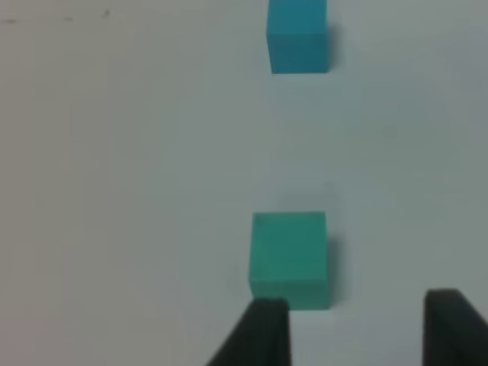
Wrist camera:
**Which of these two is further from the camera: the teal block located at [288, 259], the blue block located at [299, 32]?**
the blue block

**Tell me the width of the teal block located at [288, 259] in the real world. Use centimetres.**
4 cm

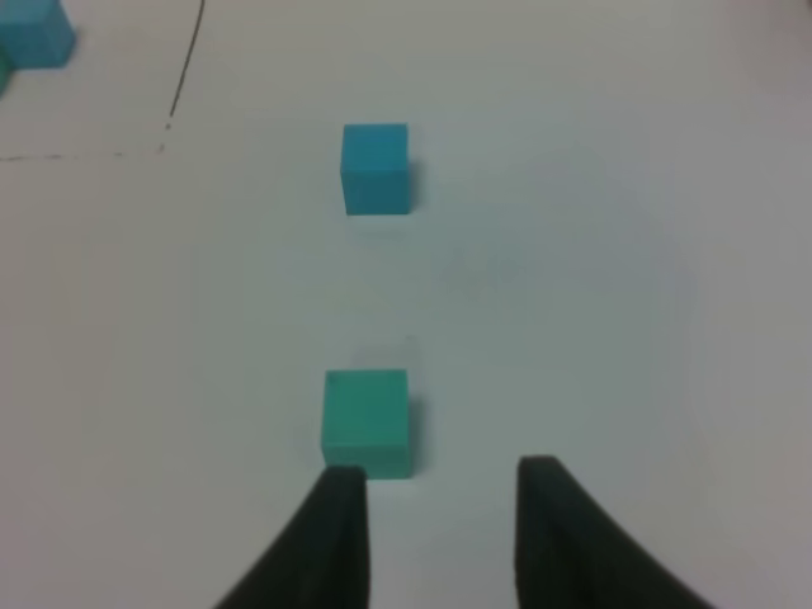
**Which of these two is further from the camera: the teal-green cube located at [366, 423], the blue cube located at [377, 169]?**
the blue cube

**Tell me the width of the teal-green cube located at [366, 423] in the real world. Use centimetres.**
4 cm

